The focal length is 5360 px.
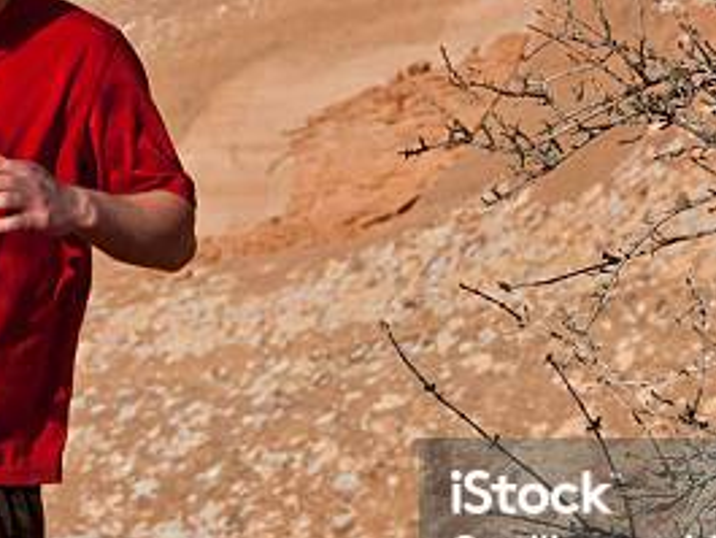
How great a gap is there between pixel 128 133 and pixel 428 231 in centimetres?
1879

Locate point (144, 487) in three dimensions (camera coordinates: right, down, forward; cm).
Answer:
(-100, 103, 2518)

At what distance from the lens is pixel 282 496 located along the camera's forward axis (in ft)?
78.6

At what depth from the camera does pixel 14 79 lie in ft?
28.9

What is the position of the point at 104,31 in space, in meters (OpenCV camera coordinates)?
(-0.43, -0.40, 9.05)

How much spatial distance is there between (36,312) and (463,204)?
1941 centimetres

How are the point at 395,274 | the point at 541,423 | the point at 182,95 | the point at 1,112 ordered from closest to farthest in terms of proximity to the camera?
1. the point at 1,112
2. the point at 541,423
3. the point at 395,274
4. the point at 182,95

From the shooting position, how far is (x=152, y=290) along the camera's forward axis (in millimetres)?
29642

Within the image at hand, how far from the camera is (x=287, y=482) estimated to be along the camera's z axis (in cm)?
2410

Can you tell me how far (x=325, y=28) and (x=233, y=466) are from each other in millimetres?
8406

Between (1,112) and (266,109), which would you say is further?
(266,109)

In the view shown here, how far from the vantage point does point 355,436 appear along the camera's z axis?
24168 mm

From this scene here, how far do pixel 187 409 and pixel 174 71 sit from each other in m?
7.56

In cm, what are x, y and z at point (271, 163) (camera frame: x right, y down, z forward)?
(-50, -61, 3105)

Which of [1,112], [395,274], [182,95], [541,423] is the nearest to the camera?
[1,112]

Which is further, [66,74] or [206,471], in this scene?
[206,471]

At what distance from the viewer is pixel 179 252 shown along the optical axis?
29.5ft

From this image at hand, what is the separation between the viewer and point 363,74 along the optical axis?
103ft

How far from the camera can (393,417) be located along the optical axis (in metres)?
24.2

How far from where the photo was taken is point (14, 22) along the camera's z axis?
29.5ft

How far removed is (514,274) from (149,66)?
26.7 ft

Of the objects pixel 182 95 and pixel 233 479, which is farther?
pixel 182 95

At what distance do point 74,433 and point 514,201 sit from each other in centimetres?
254
